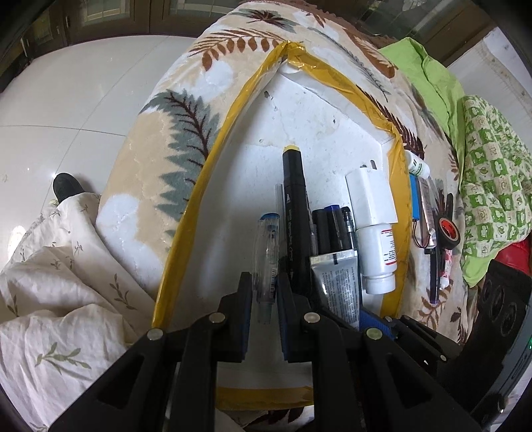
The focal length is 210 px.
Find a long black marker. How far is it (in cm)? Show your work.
Position in the image: (294, 206)
Edges: (286, 222), (310, 221)
Size in pixels = sqrt((310 - 286)^2 + (222 - 221)^2) = 24 px
True size ≈ 1.8 cm
Depth = focal length * true size / size in pixels = 210 * 1.8 / 24 = 15.8 cm
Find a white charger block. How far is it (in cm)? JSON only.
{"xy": [369, 196], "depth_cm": 17.0}
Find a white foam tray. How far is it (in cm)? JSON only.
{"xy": [253, 173], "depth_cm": 15.3}
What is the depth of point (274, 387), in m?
0.119
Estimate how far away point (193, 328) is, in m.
0.071
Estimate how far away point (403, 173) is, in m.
0.193
